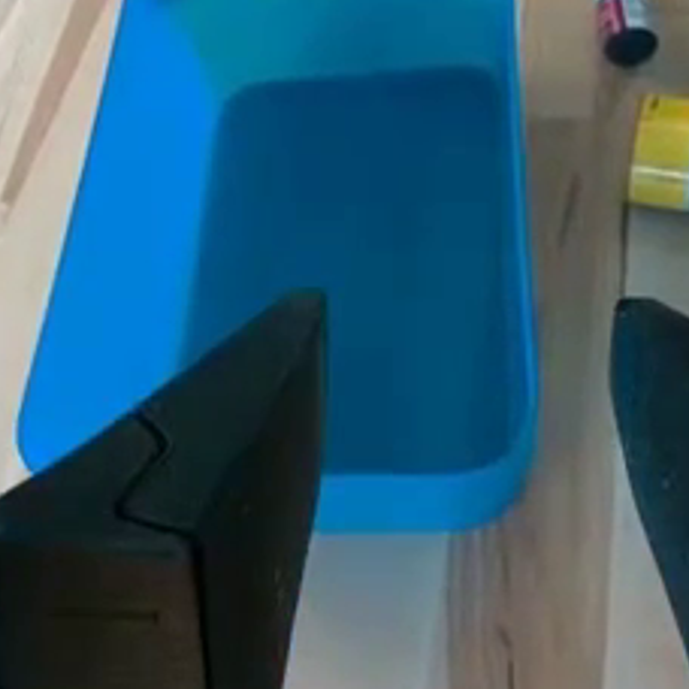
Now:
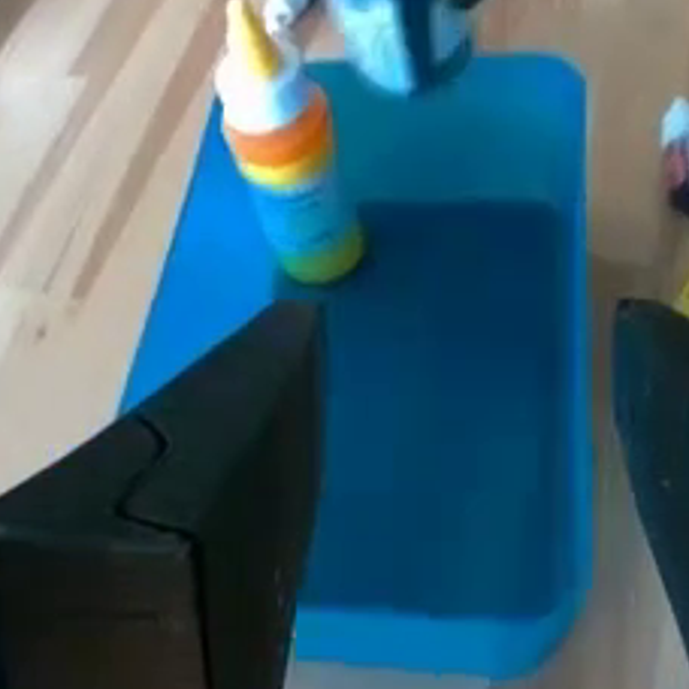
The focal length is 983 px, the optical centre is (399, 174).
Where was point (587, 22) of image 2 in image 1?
out of view
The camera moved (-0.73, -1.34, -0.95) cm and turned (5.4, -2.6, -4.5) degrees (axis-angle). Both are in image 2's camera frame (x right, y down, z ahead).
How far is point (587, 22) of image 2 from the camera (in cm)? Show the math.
Match in image 1: out of view, so can't triangulate
Depth ≈ 43.3 cm
